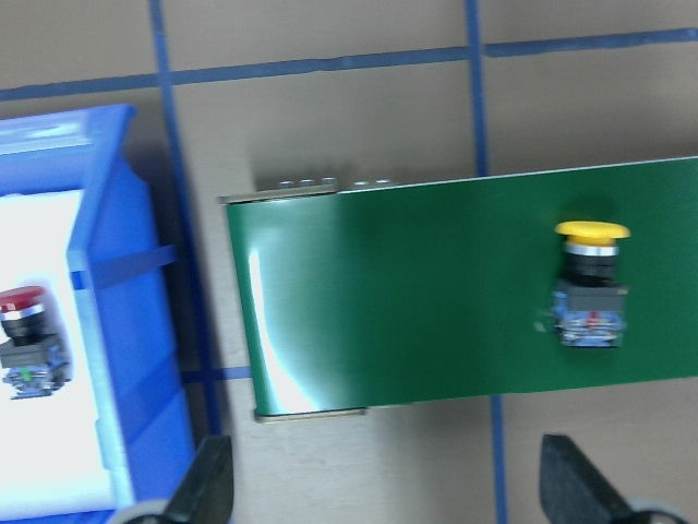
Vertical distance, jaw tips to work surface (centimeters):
25.6
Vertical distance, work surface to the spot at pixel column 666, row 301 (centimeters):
6.9
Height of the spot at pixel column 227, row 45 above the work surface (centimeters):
0.0
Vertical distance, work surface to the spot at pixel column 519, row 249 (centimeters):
6.9
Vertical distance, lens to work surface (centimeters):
40.7
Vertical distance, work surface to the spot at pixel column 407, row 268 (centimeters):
6.9
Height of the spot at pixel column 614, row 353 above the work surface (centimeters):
7.0
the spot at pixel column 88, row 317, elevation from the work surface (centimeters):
13.7
